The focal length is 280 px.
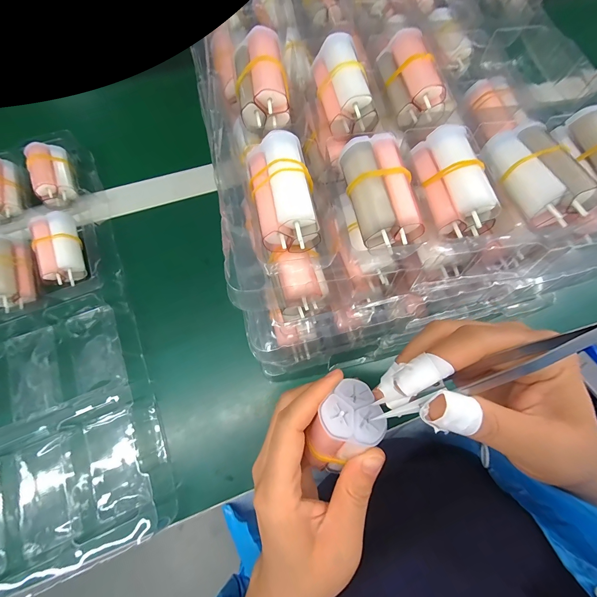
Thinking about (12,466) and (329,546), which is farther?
(12,466)

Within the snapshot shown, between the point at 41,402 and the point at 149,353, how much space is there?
3.59 inches

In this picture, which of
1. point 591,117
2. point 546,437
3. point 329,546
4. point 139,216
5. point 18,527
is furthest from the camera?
point 139,216

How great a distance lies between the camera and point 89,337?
0.261 meters

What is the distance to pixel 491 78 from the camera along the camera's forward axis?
24.4 cm

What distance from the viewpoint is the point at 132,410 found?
236 millimetres

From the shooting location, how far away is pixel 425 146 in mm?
184

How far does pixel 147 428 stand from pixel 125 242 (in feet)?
0.609

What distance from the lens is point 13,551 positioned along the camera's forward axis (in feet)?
0.664

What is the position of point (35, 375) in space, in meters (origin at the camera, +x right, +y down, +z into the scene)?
(-0.229, 0.067, 0.248)

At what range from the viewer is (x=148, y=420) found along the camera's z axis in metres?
0.238

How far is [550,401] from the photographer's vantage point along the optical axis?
0.136m

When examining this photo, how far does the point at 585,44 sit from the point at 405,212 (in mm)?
1276

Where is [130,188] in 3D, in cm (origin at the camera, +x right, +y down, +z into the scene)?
(-19.0, -12.5, 32.3)

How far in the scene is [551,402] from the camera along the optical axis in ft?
0.446

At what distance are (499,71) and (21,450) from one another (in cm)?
50.1

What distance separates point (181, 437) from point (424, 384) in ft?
0.665

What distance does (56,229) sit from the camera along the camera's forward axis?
260 mm

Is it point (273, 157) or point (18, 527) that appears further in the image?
point (18, 527)

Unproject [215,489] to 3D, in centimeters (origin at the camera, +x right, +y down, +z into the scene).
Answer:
(-6.6, 15.2, 22.7)

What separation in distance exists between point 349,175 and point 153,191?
260mm

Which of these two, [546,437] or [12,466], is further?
[12,466]

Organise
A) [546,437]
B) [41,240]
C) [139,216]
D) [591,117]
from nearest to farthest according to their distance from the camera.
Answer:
1. [546,437]
2. [591,117]
3. [41,240]
4. [139,216]
